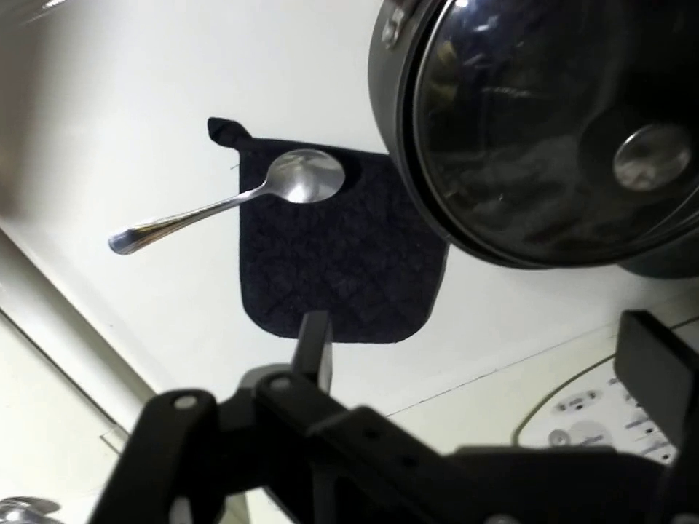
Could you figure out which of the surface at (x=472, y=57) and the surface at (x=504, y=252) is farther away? My answer is the surface at (x=504, y=252).
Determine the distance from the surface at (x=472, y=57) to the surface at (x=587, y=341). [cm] 33.8 centimetres
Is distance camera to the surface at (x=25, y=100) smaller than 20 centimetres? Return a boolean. false
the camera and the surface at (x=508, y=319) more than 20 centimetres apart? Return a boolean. true
